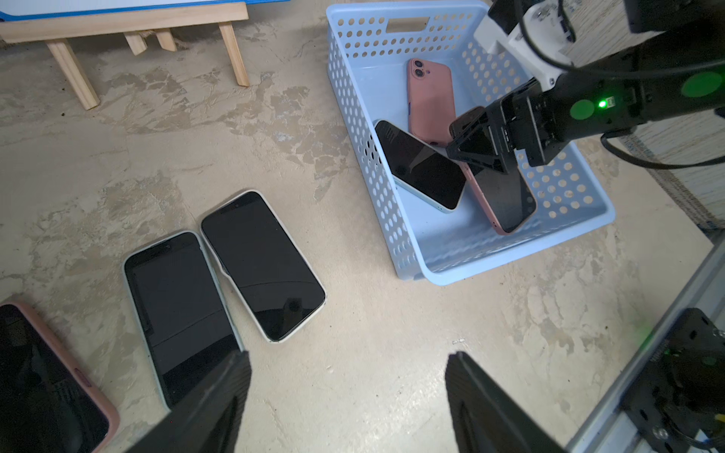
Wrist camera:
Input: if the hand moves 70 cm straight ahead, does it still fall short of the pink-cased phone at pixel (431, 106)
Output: no
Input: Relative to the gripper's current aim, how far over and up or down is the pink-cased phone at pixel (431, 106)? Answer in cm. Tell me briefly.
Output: About 12.0 cm right and 5.9 cm up.
